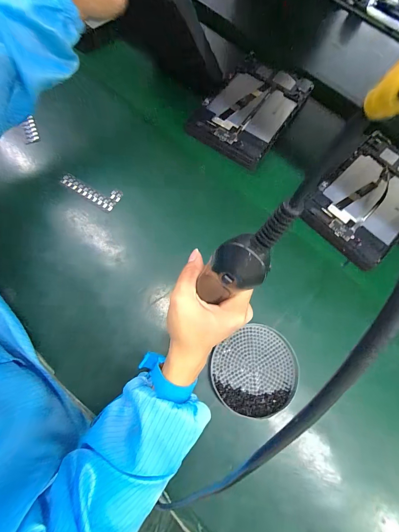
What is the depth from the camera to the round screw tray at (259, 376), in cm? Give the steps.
Edges: (253, 323), (253, 418)
Real size across the line of sight ≈ 12.6 cm
Size in pixels = 418 - 323 = 95 px
Focal length ≈ 260 px
Distance from the camera = focal length × real size / size in pixels = 260 × 12.6 / 95 = 34.5 cm
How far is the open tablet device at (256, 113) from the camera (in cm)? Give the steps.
Edges: (281, 70), (216, 151)
Real size across the line of sight ≈ 19.2 cm
Size in pixels = √((281 - 216)² + (151 - 70)²) = 104 px
Distance from the camera = focal length × real size / size in pixels = 260 × 19.2 / 104 = 48.0 cm
